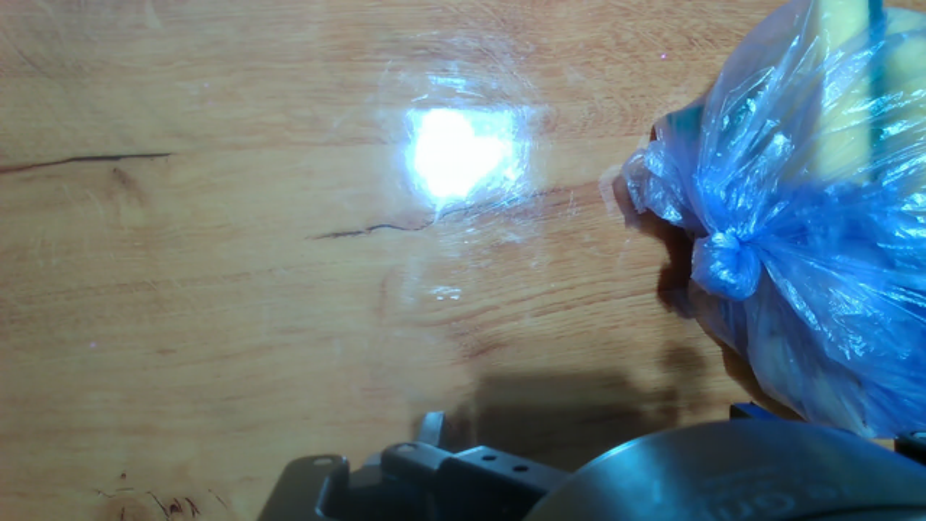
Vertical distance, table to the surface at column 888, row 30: 10.9 centimetres
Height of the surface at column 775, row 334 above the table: 7.7 centimetres
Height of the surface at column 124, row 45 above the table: 0.0 centimetres
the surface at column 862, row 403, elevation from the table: 9.7 centimetres
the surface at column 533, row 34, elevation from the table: 0.0 centimetres
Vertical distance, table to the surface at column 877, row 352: 12.9 centimetres
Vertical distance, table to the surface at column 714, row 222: 9.1 centimetres
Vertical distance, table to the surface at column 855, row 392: 9.8 centimetres
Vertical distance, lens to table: 42.8 centimetres
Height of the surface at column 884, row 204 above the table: 13.5 centimetres
